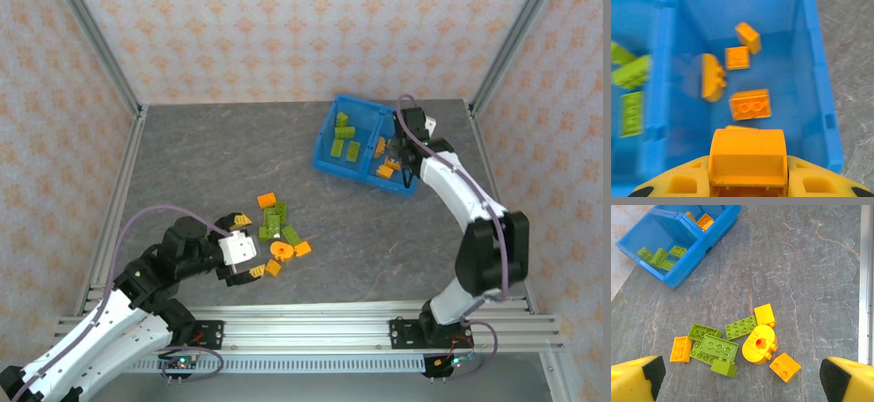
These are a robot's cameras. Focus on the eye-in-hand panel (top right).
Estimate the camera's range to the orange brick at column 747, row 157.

Around 75 millimetres

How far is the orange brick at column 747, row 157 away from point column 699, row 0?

Around 214 millimetres

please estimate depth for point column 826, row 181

Around 66 millimetres

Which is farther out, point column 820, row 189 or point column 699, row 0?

Point column 699, row 0

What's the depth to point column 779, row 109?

Around 258 millimetres

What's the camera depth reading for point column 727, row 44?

Around 296 millimetres

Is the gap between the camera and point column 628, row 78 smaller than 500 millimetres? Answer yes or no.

Yes

